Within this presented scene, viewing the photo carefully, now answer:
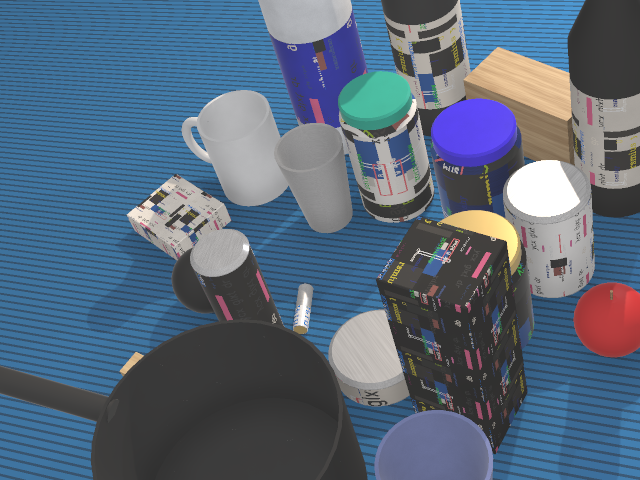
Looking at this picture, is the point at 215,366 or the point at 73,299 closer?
the point at 215,366

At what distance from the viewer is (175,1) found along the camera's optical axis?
54.94 inches

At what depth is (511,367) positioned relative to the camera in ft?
2.698

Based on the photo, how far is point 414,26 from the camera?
1.002 m

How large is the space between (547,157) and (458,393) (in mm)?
331

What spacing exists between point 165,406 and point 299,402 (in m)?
0.119

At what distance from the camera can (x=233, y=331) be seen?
86.1cm

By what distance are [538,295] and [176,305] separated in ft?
1.167

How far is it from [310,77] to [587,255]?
0.332 metres

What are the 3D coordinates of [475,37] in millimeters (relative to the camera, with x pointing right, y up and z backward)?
(181, 236, -1204)

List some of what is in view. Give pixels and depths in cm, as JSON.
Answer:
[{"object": "mug", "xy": [243, 155], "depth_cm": 104.8}, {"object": "box", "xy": [456, 324], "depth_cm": 72.5}]

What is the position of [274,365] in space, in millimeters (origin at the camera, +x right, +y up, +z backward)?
(-39, -108, -889)

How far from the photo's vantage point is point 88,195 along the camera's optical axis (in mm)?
1174

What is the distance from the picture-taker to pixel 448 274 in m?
0.725

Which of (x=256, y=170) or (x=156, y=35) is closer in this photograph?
(x=256, y=170)

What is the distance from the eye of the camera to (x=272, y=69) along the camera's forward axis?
1.250 metres

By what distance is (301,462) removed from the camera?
0.880 m
